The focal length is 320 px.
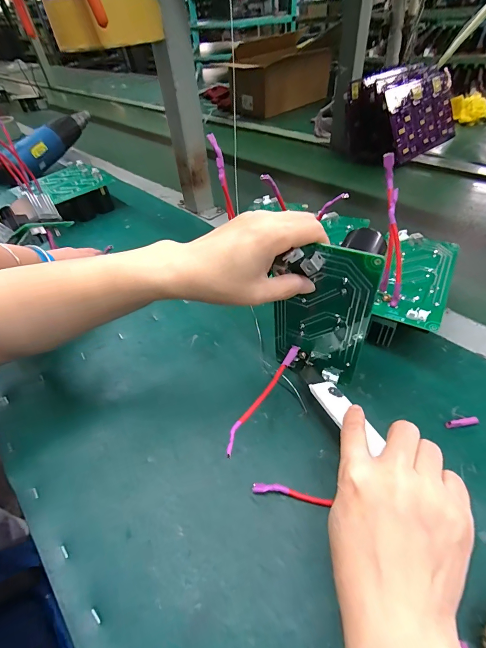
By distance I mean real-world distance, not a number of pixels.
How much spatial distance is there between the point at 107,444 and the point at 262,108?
1100 mm

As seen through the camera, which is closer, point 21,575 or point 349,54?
point 21,575

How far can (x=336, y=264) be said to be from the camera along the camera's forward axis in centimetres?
22.5

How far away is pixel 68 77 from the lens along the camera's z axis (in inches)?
84.46

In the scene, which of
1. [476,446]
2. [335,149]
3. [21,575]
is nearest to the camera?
[476,446]

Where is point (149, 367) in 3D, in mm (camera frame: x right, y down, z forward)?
(-104, 48, 359)

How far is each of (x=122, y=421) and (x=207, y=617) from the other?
0.172 meters

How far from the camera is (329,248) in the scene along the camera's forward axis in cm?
21.9

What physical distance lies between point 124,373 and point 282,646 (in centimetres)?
26.2

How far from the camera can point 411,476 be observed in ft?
0.577

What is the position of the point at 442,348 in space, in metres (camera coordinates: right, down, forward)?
(0.208, 0.025, 0.337)

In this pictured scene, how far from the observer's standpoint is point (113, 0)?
0.322 m

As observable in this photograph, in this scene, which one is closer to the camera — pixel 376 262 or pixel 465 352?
pixel 376 262

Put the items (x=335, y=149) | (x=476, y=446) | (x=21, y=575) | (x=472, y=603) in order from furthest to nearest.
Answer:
(x=335, y=149) > (x=21, y=575) > (x=476, y=446) > (x=472, y=603)

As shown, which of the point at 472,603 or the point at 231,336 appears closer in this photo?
the point at 472,603

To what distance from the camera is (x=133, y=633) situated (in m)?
0.204

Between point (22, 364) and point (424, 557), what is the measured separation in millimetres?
395

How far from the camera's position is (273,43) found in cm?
105.5

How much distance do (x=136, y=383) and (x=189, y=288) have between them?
0.560 ft

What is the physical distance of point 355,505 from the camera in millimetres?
175

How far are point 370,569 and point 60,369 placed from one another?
339 millimetres

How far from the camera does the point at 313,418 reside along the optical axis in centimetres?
30.0

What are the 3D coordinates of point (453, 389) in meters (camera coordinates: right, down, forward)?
(0.199, 0.062, 0.306)
